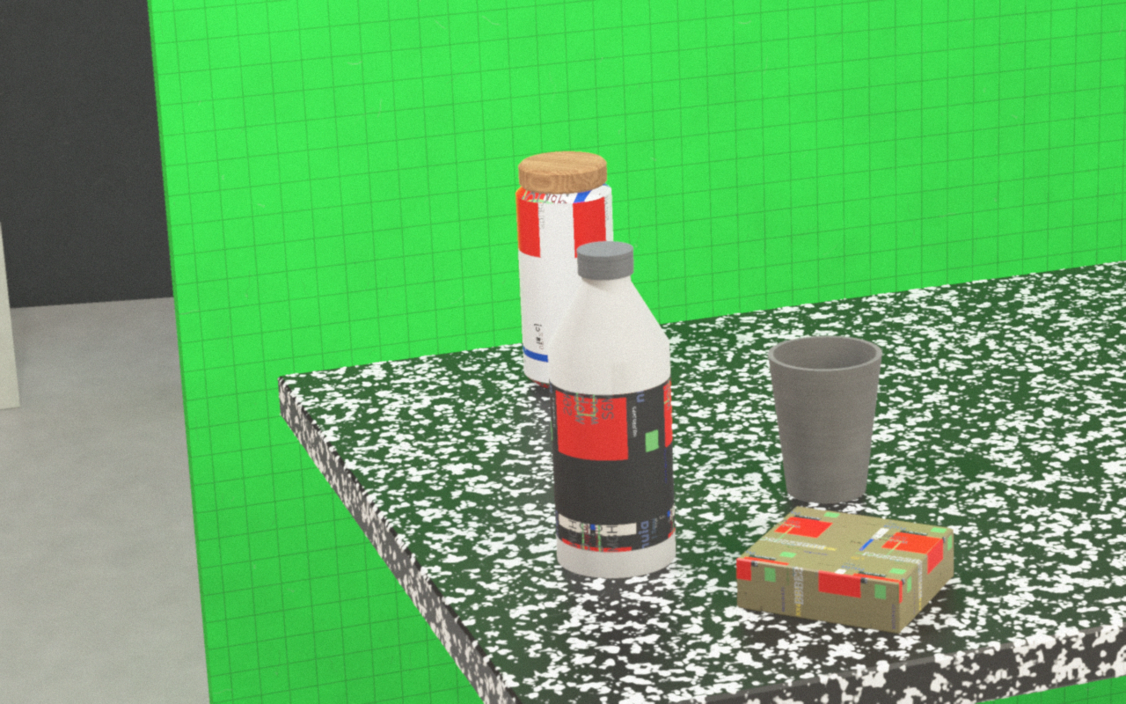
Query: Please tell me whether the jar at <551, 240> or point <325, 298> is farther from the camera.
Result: Point <325, 298>
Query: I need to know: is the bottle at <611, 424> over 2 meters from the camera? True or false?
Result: False
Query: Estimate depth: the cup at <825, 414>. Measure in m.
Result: 1.53 meters
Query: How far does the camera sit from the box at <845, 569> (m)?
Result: 1.39 meters
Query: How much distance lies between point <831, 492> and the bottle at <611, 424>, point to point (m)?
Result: 0.18 meters
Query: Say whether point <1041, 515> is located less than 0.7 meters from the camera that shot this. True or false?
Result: False
